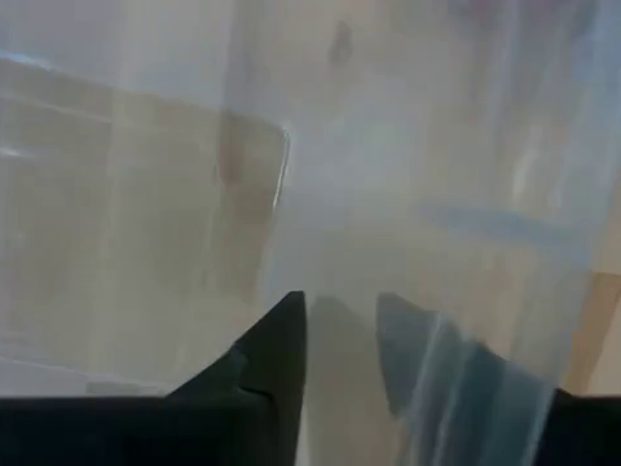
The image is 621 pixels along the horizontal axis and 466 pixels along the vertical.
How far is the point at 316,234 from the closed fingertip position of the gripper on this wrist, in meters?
0.080

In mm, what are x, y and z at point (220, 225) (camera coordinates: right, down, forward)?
(-39, -3, 183)

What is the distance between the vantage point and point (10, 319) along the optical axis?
0.580ft

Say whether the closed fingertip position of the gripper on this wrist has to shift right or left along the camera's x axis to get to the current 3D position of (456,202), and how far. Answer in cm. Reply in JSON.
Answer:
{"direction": "right", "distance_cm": 5.8}

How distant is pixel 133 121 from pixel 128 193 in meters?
0.030

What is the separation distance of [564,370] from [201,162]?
20.5cm

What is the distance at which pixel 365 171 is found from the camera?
0.187 meters

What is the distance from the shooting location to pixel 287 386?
2.62 inches

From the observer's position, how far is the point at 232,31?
0.175 m

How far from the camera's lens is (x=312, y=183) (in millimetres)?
185

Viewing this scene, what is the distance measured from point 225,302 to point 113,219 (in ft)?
0.197

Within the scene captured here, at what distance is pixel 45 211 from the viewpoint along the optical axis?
17.4 centimetres

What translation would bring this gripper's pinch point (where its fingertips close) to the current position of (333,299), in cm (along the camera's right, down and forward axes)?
(0.1, 1.0, 8.2)

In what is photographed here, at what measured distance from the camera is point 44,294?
0.582 feet

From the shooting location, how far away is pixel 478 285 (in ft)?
0.655

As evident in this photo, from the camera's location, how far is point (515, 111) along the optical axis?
19.1 cm

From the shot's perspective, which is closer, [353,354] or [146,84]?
[146,84]

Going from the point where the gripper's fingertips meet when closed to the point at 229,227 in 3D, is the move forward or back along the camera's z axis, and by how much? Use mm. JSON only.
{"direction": "forward", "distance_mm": 74}

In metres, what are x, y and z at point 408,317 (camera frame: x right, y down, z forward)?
(0.021, 0.018, 0.089)

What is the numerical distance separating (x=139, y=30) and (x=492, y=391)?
18.1 cm

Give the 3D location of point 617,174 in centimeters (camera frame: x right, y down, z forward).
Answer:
(14.8, -2.8, 20.2)

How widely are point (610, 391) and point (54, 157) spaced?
0.289 metres

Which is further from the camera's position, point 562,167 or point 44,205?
point 562,167
